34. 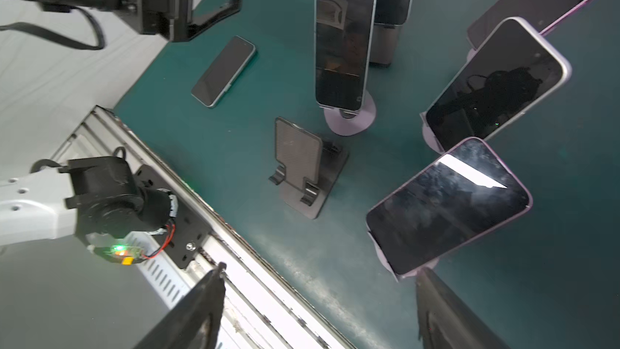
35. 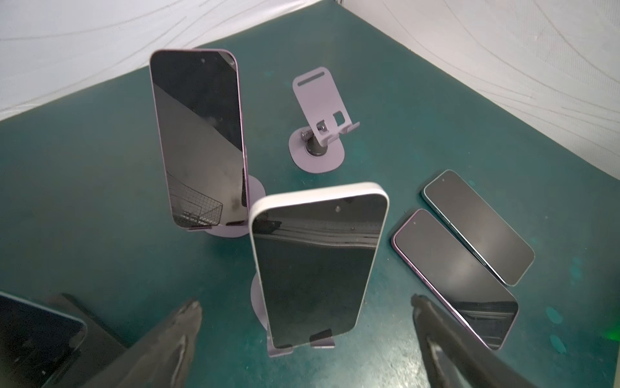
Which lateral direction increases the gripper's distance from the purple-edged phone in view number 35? right
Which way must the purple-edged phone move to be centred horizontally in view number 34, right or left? left
